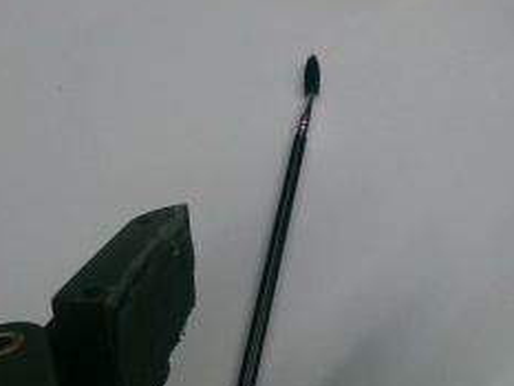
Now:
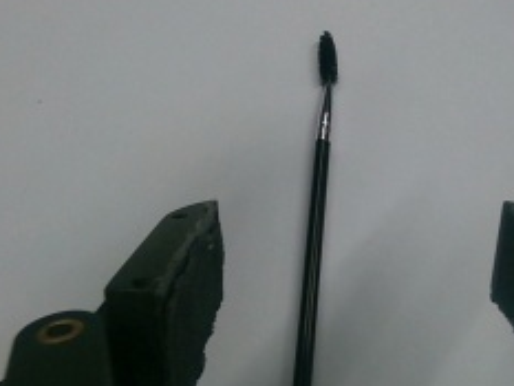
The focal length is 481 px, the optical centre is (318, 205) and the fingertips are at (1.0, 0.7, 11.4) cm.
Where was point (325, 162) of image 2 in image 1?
[299, 155]
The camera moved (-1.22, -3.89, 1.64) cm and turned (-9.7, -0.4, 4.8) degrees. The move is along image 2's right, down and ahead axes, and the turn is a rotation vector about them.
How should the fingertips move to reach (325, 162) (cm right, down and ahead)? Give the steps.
In image 1: (299, 155)
Lens distortion: small
Corrected for the turn = (299, 155) rotated by (9.7, 0.4, -4.8) degrees = (294, 72)
Shift in y = 72 - 162 = -90 px
Pixels from centre = 72 - 205 = -133 px
Depth = (focal length · move down - pixels from centre · move ahead) / shift = (481 · (-3.89) - (-133) · 1.64) / (-90) = (-1871.09 - (-218.12)) / (-90) = -1652.97 / (-90) = 18.4 cm
Right of the camera = (x - centre x) · depth / focal length = (325 - 318) · 18.4 / 481 = 0.3 cm
Down from the camera = (y - centre y) · depth / focal length = (162 - 205) · 18.4 / 481 = -1.6 cm
Offset = (right, down, depth) - fingertips = (0.3, -1.6, 18.4) - (1.0, 0.7, 11.4) = (-0.7, -2.3, 7.0) cm
Is that point where the fingertips would close? no
